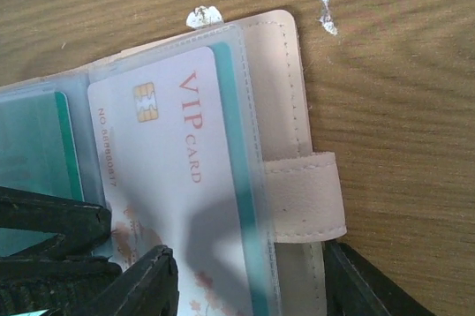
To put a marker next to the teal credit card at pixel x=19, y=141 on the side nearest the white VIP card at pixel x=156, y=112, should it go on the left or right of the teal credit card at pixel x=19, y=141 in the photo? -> right
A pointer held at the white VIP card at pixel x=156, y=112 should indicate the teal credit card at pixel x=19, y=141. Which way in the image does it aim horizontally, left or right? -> left
